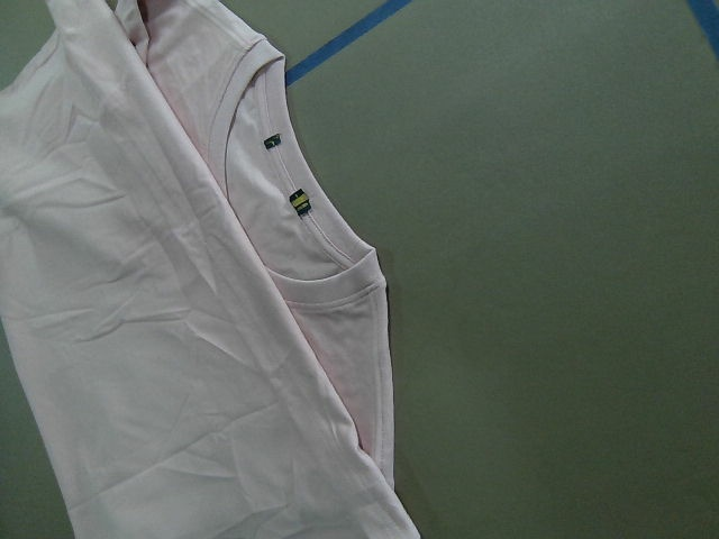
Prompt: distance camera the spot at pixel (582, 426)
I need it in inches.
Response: 11.3 inches

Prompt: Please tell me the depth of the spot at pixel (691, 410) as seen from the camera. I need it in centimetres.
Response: 26.5 centimetres

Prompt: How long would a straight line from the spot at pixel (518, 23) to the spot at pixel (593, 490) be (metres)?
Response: 0.266 metres

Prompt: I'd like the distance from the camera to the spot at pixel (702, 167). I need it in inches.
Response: 10.4 inches

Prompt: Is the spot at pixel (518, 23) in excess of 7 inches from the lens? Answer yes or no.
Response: yes

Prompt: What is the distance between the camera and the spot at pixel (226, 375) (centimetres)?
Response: 38.3 centimetres

